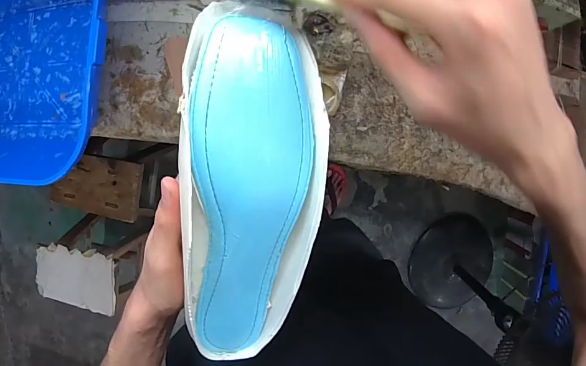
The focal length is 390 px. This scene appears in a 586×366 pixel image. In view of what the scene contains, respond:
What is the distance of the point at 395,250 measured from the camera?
1527mm

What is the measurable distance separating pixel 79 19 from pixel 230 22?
712 millimetres

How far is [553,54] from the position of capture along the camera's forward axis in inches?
25.98

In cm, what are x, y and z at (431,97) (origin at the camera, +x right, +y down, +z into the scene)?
(6.9, -4.2, 17.8)

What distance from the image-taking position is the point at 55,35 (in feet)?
2.325

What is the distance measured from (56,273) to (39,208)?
24.90 inches

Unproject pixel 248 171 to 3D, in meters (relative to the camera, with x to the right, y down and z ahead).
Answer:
(-0.026, -0.007, 0.226)

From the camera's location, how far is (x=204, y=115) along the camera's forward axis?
8.29 inches

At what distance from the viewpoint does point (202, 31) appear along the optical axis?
20.9 centimetres

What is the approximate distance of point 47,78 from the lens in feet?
2.374

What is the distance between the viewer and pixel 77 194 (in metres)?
1.051

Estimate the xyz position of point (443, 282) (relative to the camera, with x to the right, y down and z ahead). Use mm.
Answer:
(637, 398, 1479)

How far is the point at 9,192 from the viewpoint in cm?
150.0

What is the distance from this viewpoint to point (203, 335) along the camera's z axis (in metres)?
0.270
